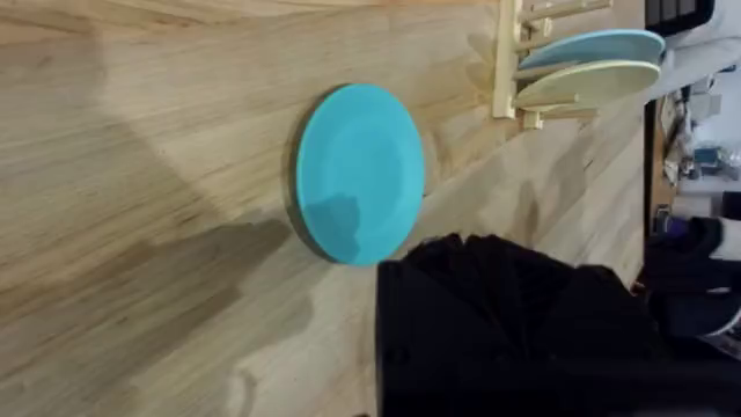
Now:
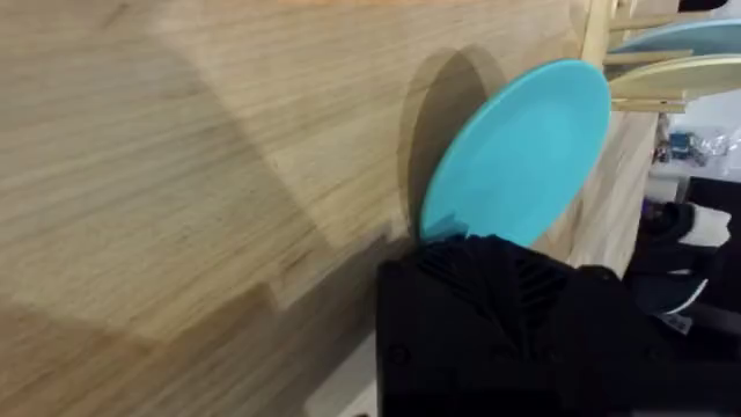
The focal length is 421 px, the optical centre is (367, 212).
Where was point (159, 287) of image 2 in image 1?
[77, 222]
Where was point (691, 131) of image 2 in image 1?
[717, 145]
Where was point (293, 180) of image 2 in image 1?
[179, 162]
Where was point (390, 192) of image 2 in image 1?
[275, 177]
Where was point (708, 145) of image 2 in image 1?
[738, 158]
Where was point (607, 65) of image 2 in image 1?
[516, 80]
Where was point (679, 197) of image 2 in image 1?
[714, 214]
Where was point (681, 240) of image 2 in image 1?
[712, 256]
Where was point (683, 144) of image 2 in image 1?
[711, 159]
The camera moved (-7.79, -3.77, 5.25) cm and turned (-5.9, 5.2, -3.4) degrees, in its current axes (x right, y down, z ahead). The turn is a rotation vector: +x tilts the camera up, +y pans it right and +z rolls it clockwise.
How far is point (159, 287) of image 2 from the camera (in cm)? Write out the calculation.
In image 1: (77, 222)
Lens distortion: small
Corrected for the turn = (77, 222) rotated by (5.9, -5.2, 3.4) degrees = (16, 158)
Shift in x = 16 − 159 = -143 px
Pixels from centre = 16 − 367 = -351 px
Depth = (focal length × move right − pixels from centre × move ahead) ÷ shift = (421 × (-7.79) − (-351) × 5.25) ÷ (-143) = (-3279.59 − (-1842.75)) ÷ (-143) = -1436.84 ÷ (-143) = 10.0 cm
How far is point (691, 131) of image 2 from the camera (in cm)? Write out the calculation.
In image 1: (717, 145)
Lens distortion: small
Corrected for the turn = (717, 145) rotated by (5.9, -5.2, 3.4) degrees = (667, 125)
Shift in x = 667 − 691 = -24 px
Pixels from centre = 667 − 367 = 300 px
Depth = (focal length × move right − pixels from centre × move ahead) ÷ shift = (421 × (-7.79) − 300 × 5.25) ÷ (-24) = (-3279.59 − 1575) ÷ (-24) = -4854.59 ÷ (-24) = 202.3 cm
